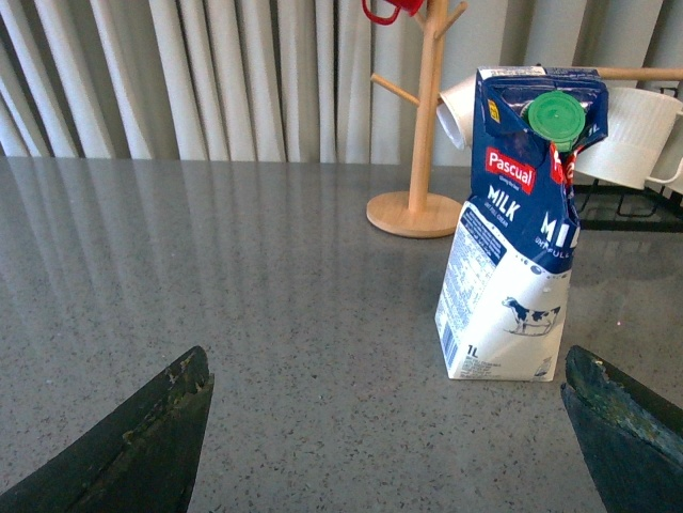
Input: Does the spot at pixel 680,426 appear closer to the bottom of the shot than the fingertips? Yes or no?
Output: Yes
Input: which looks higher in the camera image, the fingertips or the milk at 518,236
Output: The milk at 518,236
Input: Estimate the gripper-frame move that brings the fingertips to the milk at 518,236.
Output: Right: 92 millimetres, down: 39 millimetres, forward: 140 millimetres
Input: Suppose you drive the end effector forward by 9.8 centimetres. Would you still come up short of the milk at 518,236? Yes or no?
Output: Yes
